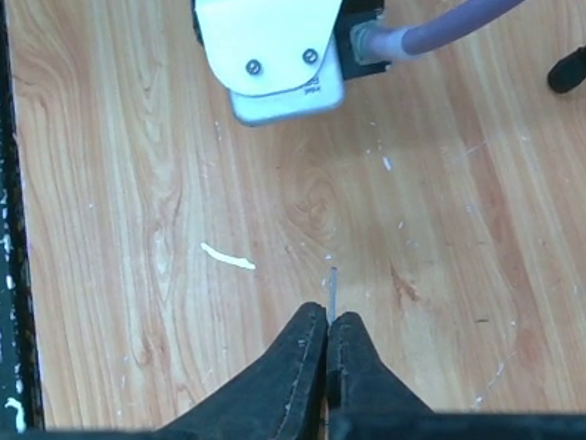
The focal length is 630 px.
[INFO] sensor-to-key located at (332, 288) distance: 0.35 metres
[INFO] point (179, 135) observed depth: 0.39 metres
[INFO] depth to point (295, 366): 0.10 metres
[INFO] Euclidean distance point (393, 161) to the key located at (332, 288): 0.08 metres
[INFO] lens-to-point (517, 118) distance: 0.37 metres
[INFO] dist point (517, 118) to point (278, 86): 0.20 metres
